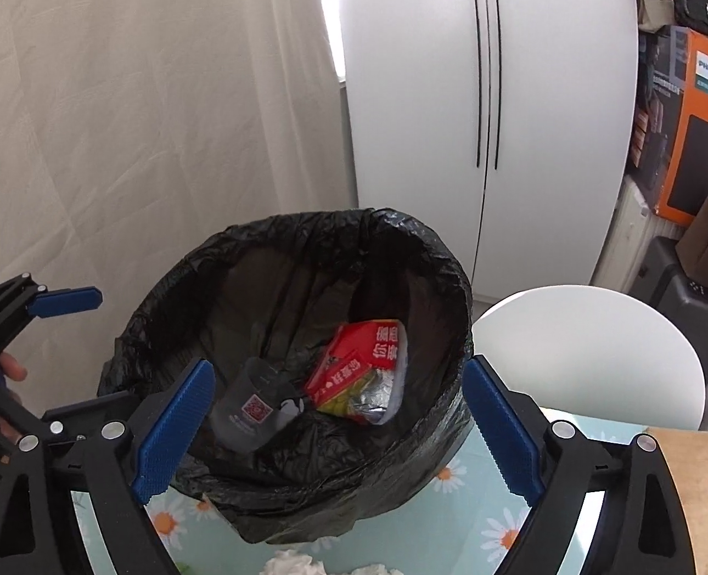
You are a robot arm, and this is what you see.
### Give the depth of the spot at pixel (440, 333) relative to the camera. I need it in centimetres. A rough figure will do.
It's about 23 cm away.

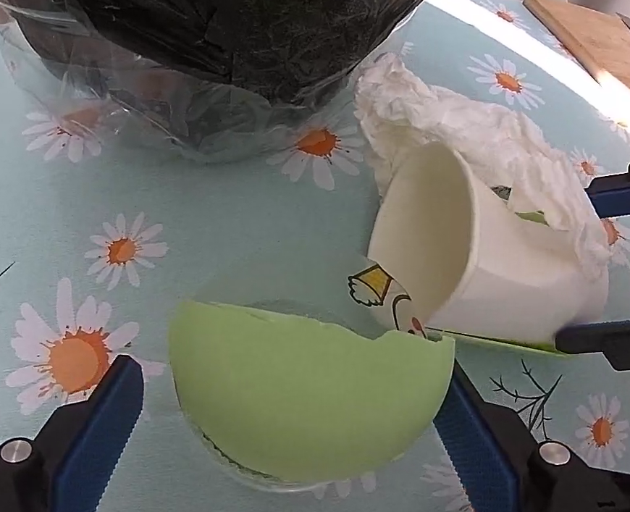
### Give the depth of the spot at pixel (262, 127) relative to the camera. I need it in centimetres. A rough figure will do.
It's about 18 cm away.

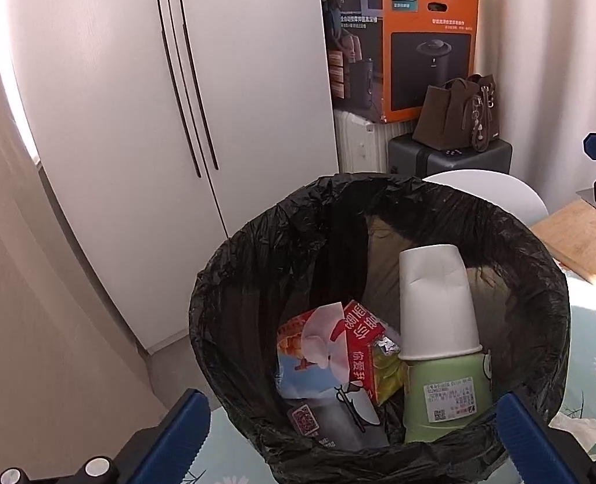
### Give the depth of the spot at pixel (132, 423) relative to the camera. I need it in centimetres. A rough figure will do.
It's about 73 cm away.

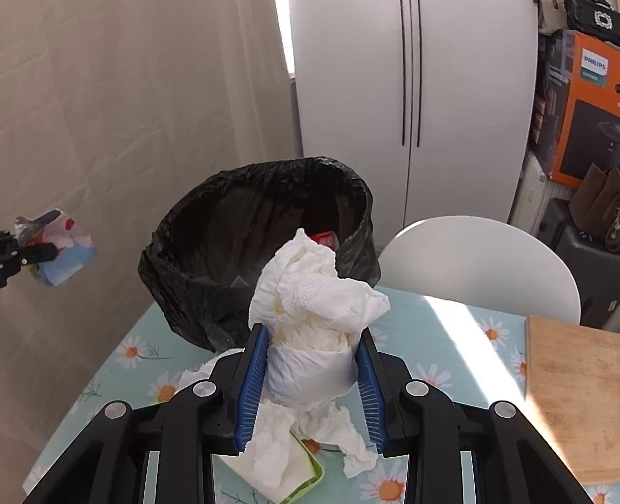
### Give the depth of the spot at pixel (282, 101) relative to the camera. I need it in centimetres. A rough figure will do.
It's about 114 cm away.

